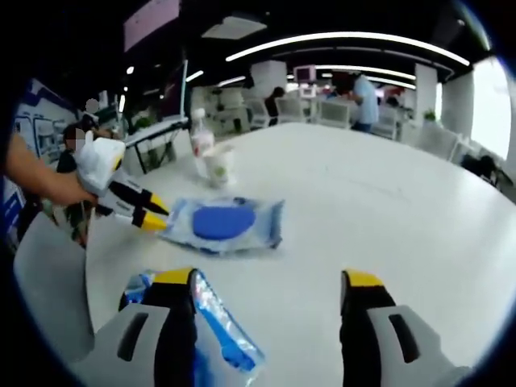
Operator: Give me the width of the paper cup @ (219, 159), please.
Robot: About 5.7 centimeters.
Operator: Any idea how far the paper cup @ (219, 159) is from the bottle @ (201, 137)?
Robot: About 9.4 centimeters, straight-line.
